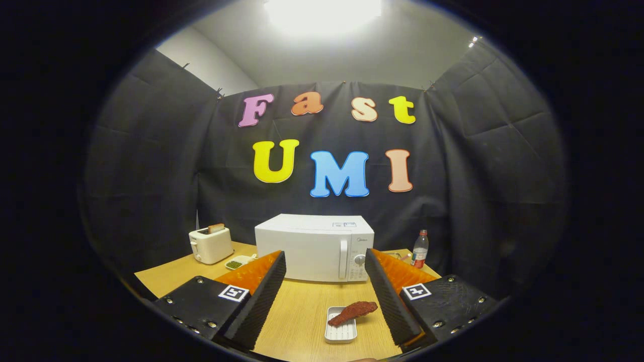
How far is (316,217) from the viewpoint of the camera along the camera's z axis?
2.367 ft

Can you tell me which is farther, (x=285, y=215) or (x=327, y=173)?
(x=327, y=173)

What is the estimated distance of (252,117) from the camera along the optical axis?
101.8 cm

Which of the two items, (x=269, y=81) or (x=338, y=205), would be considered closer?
(x=338, y=205)

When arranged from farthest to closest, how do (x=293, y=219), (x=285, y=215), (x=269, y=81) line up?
1. (x=269, y=81)
2. (x=285, y=215)
3. (x=293, y=219)

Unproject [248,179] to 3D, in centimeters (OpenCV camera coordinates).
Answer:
(-49.8, -5.7, 96.2)

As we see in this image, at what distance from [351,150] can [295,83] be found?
83.2 cm

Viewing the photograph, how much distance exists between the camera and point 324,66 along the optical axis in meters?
1.748

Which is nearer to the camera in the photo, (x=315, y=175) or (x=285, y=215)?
(x=285, y=215)

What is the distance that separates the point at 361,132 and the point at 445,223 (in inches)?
33.59

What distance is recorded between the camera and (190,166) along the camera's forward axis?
0.855 m

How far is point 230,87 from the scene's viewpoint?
149.1 cm

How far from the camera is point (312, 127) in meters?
0.997

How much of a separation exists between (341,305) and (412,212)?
0.727 metres

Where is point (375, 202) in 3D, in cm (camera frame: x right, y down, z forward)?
(28.3, 9.9, 92.8)

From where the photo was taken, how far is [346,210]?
93.4 cm

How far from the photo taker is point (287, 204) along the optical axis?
947mm

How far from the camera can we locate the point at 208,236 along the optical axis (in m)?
0.553

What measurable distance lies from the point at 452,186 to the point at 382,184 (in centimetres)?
44.3

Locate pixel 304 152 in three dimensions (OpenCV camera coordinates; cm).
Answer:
(-13.9, -24.4, 97.8)

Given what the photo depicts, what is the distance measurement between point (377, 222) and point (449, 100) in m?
1.087

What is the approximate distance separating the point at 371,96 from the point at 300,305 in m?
1.411

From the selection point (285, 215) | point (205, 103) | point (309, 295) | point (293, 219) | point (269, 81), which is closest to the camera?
point (309, 295)
